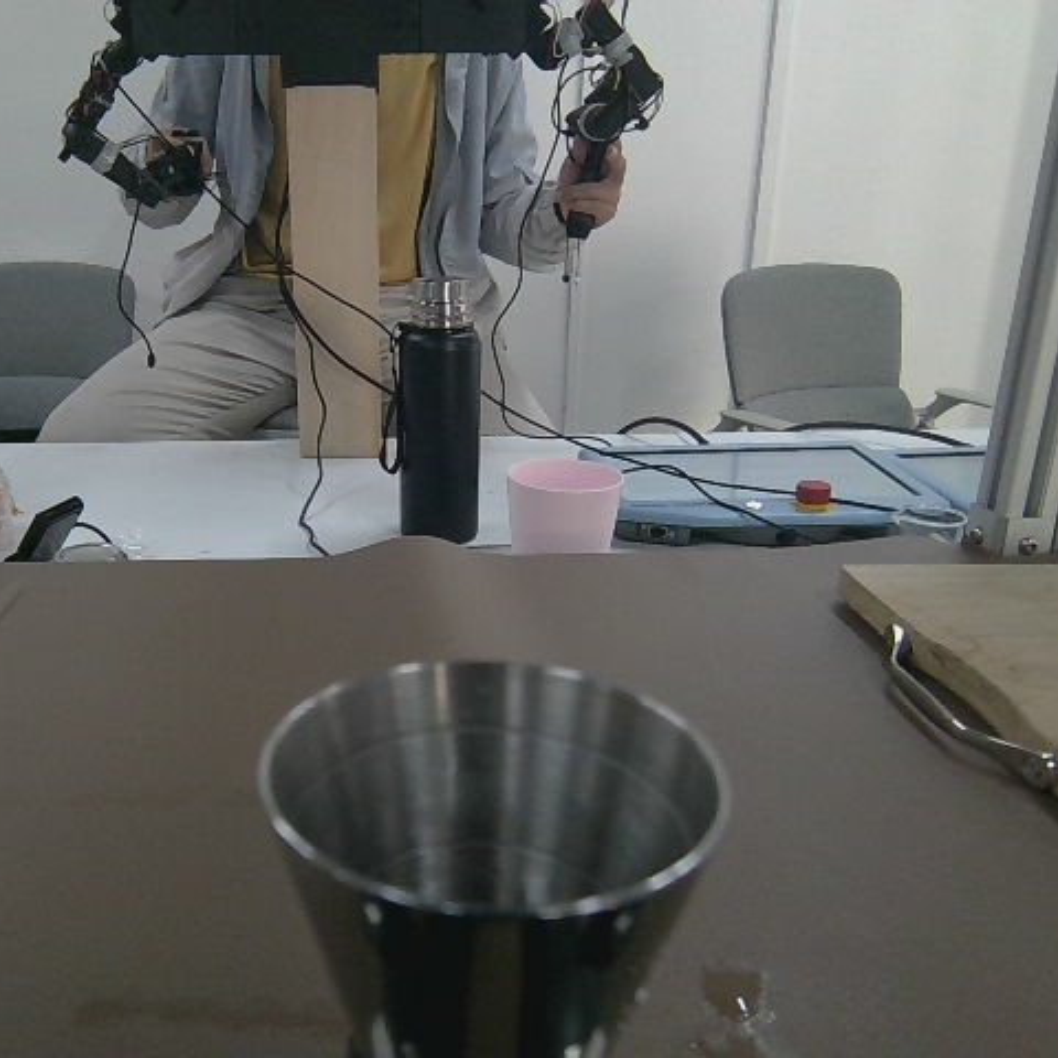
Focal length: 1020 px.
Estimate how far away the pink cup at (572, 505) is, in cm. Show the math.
Actual size ≈ 6.8 cm
Edge pixels: (510, 505), (618, 505)
Size in the image = 618 − 510 = 108 px
Distance = focal length × actual size ÷ size in the image = 1020 × 6.8 ÷ 108 = 64.2 cm
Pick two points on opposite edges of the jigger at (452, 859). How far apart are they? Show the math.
Actual size ≈ 7.5 cm
Edge pixels: (287, 859), (704, 859)
Size in the image = 704 − 287 = 417 px
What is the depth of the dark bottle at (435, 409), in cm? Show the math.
Actual size ≈ 6.8 cm
Edge pixels: (400, 409), (479, 409)
Size in the image = 479 − 400 = 79 px
Distance = focal length × actual size ÷ size in the image = 1020 × 6.8 ÷ 79 = 87.8 cm
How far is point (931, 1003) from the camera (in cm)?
27.0
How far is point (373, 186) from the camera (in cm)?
109.9
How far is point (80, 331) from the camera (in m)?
2.276
